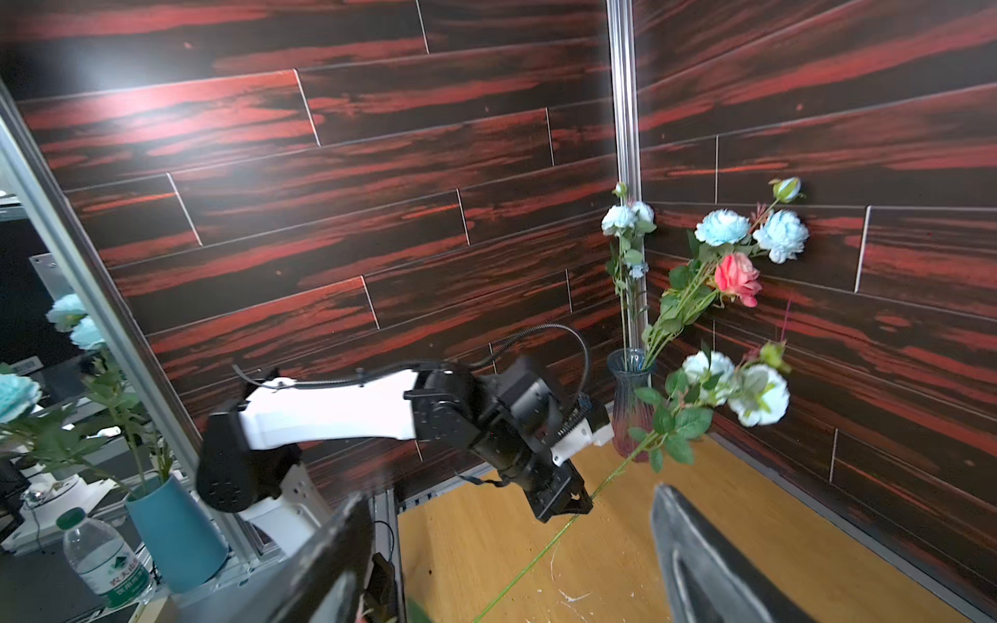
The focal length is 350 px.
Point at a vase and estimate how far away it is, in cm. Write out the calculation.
Position in the image: (188, 550)
Endpoints: (148, 480), (206, 581)
Apparent size = sqrt((206 - 148)^2 + (581 - 480)^2) = 116 px
Physical size: about 22.6 cm
Distance from the camera = focal length * physical size / apparent size = 350 * 22.6 / 116 = 68.2 cm
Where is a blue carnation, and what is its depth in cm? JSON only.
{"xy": [725, 226], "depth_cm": 53.7}
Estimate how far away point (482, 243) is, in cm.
77.8
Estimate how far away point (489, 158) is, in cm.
73.8
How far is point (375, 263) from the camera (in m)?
0.709
